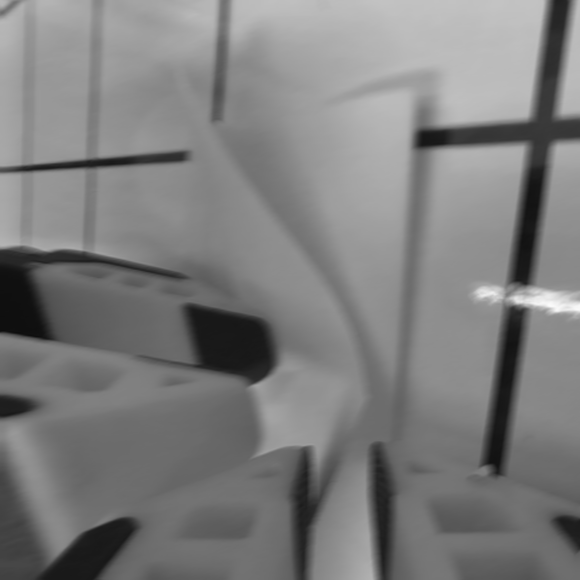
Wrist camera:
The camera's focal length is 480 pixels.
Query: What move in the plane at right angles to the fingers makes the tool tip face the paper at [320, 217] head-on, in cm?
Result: Left by 0.5cm and up by 3.8cm
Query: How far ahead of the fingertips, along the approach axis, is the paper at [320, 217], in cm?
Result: Around 4.3cm
